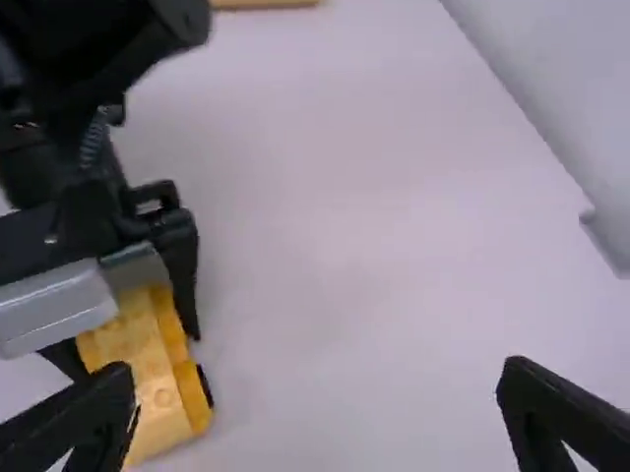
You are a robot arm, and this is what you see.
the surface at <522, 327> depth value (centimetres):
30.2
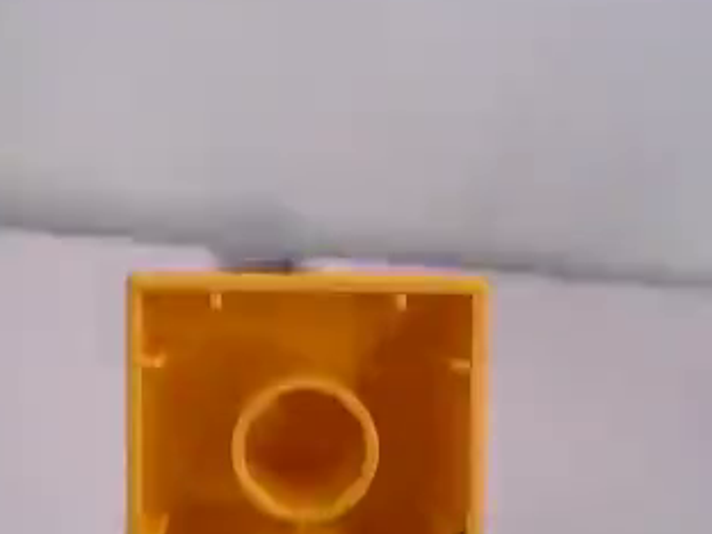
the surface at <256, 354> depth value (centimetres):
8.1
